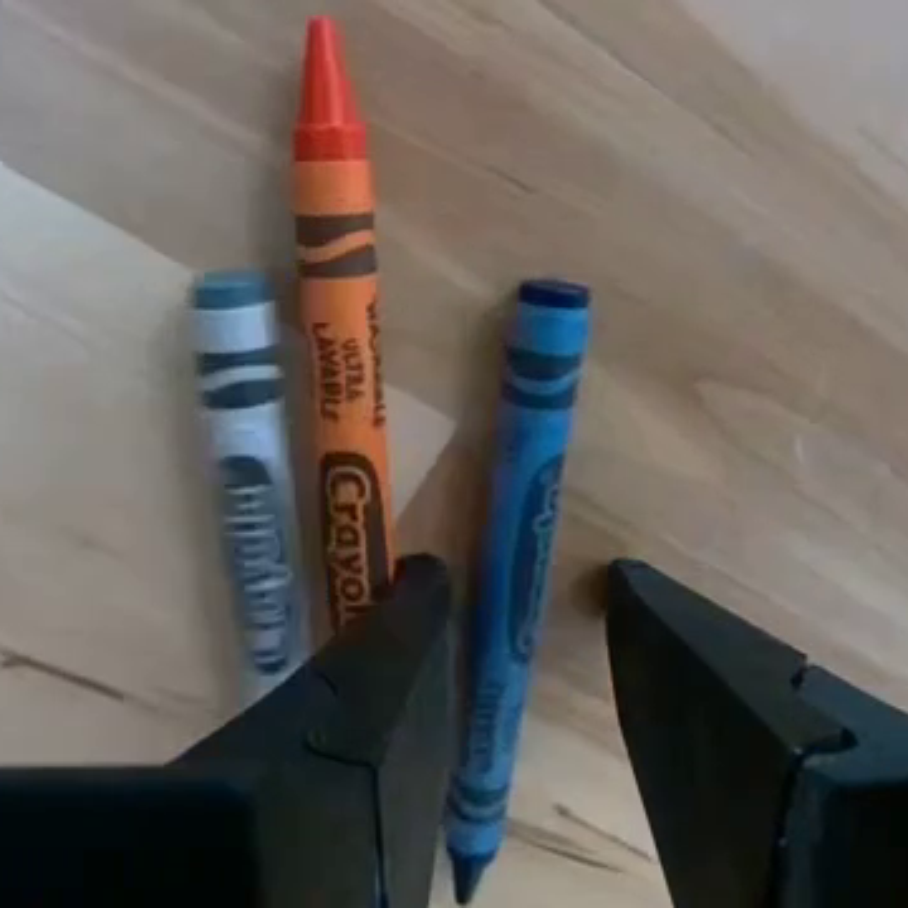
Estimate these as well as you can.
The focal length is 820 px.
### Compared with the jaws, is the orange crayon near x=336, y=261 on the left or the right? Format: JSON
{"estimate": "left"}

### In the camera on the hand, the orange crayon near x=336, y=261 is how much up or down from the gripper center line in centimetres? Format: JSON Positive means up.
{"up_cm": 4.4}

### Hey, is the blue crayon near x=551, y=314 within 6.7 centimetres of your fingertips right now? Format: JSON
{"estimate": true}

